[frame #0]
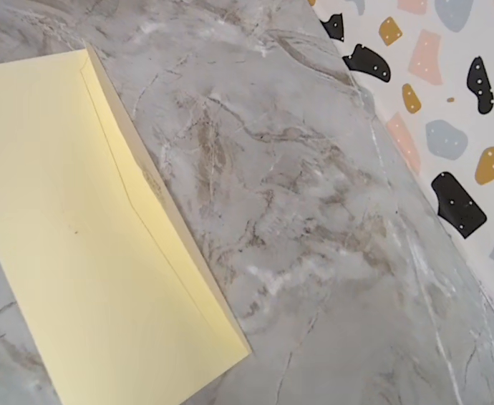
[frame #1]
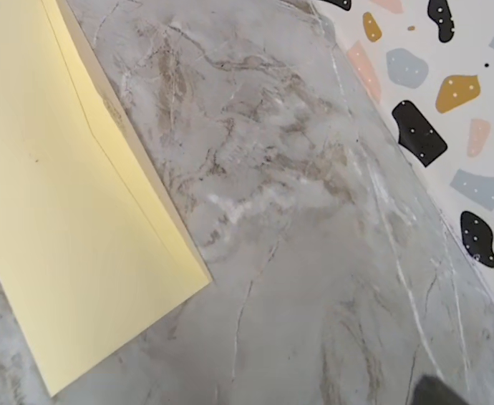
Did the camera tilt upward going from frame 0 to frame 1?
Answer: no
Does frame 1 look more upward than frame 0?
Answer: no
